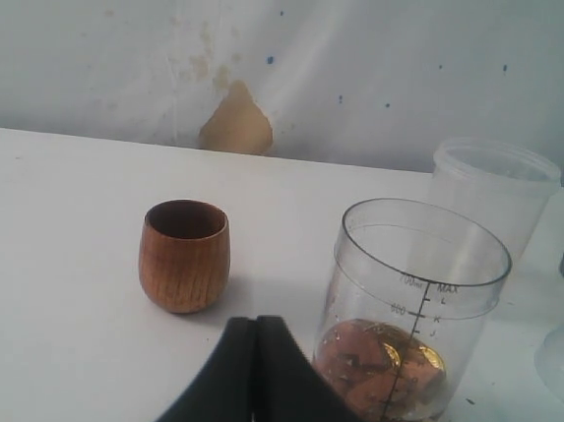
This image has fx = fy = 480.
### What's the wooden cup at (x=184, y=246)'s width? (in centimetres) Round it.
It measures about 7 centimetres.

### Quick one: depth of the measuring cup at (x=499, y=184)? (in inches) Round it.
Approximately 15 inches.

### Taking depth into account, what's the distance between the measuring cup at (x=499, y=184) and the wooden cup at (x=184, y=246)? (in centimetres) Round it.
That's roughly 25 centimetres.

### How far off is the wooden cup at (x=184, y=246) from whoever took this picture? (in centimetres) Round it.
The camera is 34 centimetres from the wooden cup at (x=184, y=246).

